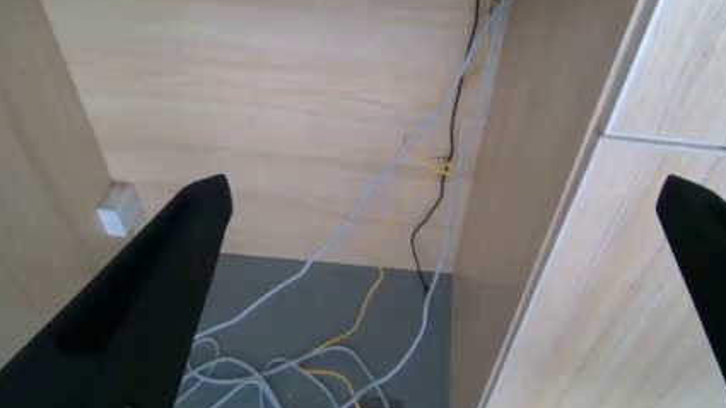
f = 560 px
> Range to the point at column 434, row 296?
129.2 cm
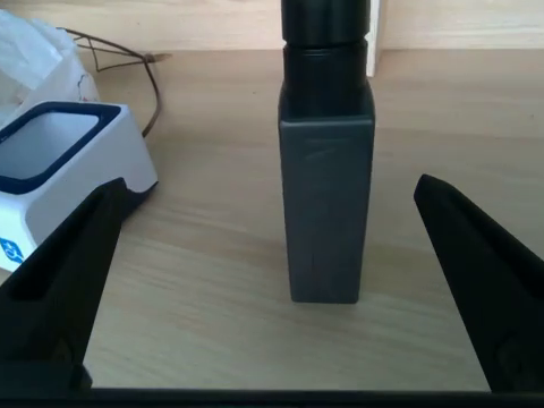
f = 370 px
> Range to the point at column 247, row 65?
51.1 cm
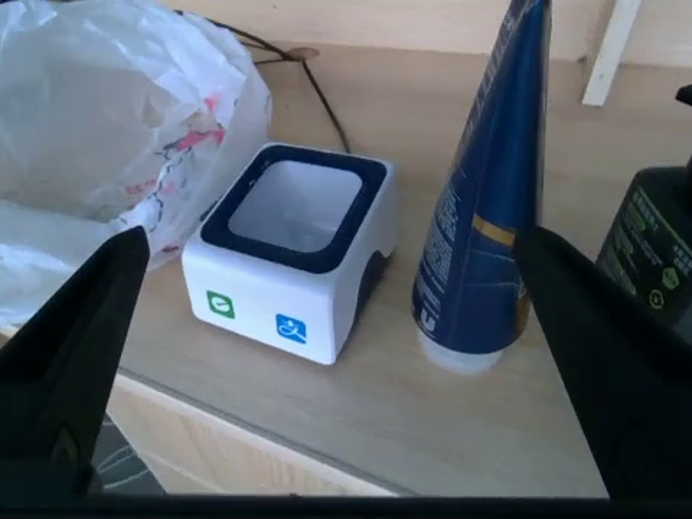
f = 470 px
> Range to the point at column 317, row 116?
48.7 cm
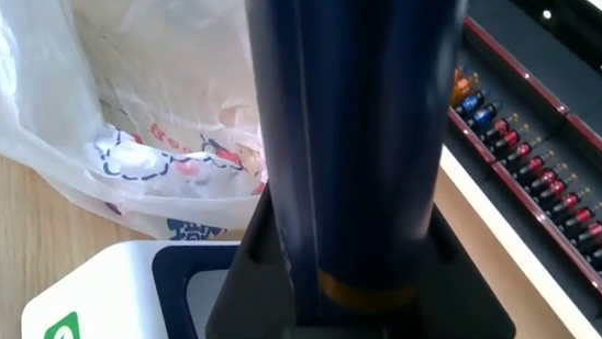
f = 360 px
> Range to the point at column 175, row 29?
36.8 cm
